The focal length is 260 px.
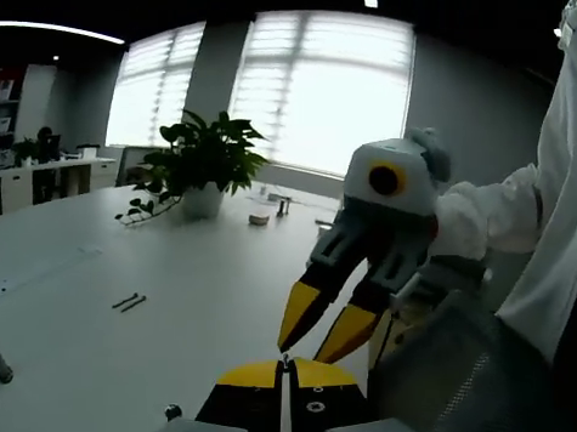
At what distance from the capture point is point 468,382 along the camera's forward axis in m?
0.16

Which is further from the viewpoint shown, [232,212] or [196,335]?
[232,212]

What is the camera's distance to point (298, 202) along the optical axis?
4.690 ft

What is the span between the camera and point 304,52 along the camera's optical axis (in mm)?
2279

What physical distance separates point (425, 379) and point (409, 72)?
262.7 centimetres

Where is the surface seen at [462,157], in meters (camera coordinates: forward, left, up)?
(1.963, -1.611, 0.600)

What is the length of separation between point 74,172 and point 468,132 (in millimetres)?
4457

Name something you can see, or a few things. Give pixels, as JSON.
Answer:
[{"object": "windows", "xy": [326, 84]}]

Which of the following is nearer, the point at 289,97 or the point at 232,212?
the point at 232,212

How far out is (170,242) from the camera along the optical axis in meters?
0.59

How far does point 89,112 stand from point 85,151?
4.896 ft

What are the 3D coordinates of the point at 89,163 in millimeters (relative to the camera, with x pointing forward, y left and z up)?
(2312, 2314, 708)

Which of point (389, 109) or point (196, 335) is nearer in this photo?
point (196, 335)

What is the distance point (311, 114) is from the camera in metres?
2.37

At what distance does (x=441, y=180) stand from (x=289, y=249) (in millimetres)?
549

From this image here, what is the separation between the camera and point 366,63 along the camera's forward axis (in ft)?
7.03

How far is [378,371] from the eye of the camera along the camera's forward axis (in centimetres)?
28.0

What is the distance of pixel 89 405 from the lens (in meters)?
0.14
